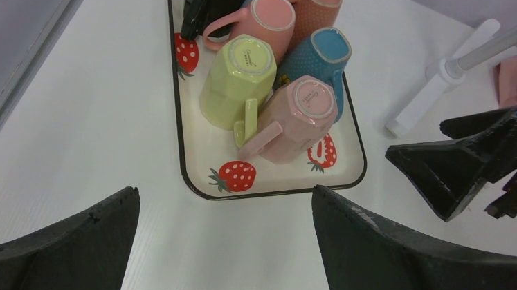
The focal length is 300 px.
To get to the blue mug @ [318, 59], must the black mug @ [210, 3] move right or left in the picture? Right.
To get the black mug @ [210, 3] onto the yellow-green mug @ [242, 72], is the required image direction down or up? Down.
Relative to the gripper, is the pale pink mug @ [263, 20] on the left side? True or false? False.
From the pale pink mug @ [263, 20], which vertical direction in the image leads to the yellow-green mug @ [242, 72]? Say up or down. Down.
